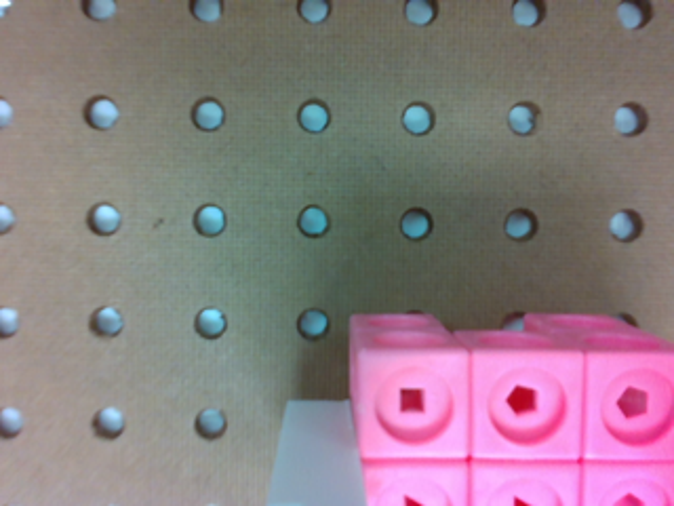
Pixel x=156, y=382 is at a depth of 16.0 cm.
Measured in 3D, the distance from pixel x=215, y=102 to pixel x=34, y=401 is 8.6 cm.
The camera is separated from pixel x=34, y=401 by 16.0 cm.
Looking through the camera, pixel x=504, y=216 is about 15.7 cm away.
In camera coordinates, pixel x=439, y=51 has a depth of 15.4 cm.
